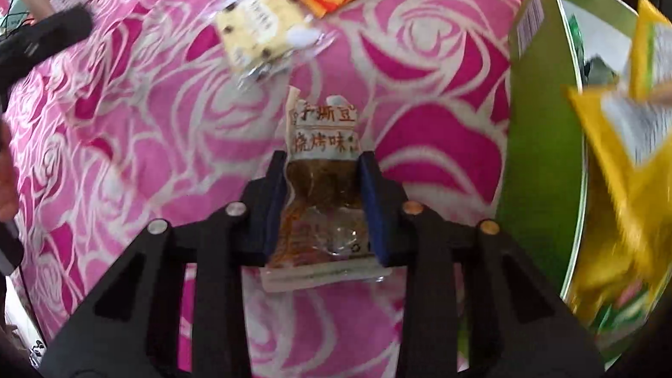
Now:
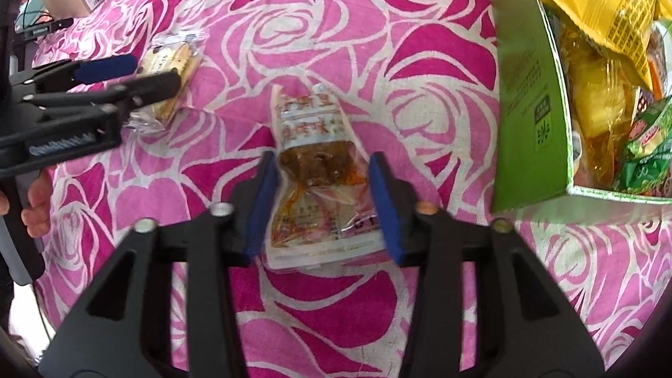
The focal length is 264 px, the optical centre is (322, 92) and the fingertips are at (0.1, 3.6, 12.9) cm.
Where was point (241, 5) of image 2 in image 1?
[198, 53]
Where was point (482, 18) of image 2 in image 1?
[496, 91]
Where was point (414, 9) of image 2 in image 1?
[409, 77]
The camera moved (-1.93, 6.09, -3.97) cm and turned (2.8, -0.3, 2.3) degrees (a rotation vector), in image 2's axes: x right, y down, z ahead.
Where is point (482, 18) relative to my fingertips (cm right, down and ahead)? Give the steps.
In image 1: (496, 91)
Lens distortion: too large to triangulate
Depth by eye ≈ 17.6 cm
Right of the camera ≈ 12.8 cm
Down from the camera ≈ -5.9 cm
From the fingertips = (right, down, depth) - fingertips = (12.8, -5.9, 17.6) - (0.1, 3.6, 12.9) = (12.7, -9.5, 4.7) cm
Would the fingertips close on that exact spot? no
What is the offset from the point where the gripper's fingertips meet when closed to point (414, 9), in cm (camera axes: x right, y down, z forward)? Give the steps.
In image 1: (409, 77)
Lens distortion: too large to triangulate
Depth by eye ≈ 18.8 cm
Right of the camera ≈ 7.1 cm
Down from the camera ≈ -6.4 cm
From the fingertips = (right, down, depth) - fingertips = (7.1, -6.4, 18.8) - (0.1, 3.6, 12.9) = (7.0, -10.0, 5.9) cm
Would the fingertips close on that exact spot? no
